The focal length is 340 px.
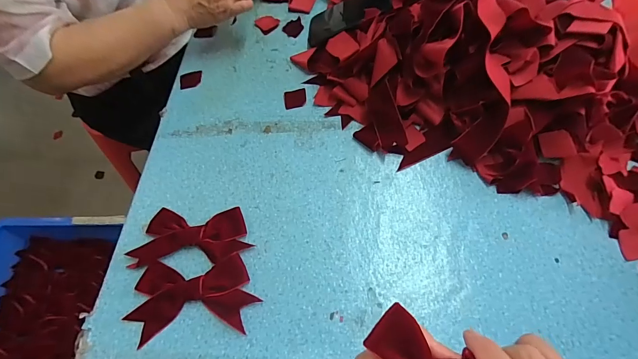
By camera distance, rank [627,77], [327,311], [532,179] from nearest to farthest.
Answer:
1. [327,311]
2. [532,179]
3. [627,77]

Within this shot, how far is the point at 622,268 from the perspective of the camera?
0.39 meters

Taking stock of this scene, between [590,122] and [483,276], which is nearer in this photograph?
[483,276]

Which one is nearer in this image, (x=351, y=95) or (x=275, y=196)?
(x=275, y=196)

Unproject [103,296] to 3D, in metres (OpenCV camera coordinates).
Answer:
(-0.251, 0.136, 0.394)

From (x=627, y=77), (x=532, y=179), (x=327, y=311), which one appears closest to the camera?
(x=327, y=311)

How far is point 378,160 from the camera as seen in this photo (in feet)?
1.53

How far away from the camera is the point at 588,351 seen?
1.146 ft

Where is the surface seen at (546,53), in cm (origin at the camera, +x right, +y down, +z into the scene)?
(29.2, -16.2, 43.5)

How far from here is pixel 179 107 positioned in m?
0.52

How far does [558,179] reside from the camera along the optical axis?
0.43 metres

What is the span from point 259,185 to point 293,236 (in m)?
0.09

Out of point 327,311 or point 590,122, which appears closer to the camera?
point 327,311

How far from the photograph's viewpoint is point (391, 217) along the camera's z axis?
42.4 centimetres

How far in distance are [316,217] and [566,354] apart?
30.3 cm

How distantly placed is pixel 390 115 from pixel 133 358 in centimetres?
41.8

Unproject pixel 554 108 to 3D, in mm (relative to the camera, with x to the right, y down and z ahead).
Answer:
(303, -91, 434)

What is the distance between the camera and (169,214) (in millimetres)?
435

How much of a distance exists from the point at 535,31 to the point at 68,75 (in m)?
0.62

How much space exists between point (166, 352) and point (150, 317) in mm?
43

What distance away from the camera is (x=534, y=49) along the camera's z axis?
422 millimetres

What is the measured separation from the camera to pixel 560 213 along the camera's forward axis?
42.0 cm

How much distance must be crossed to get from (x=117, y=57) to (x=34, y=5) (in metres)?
0.10
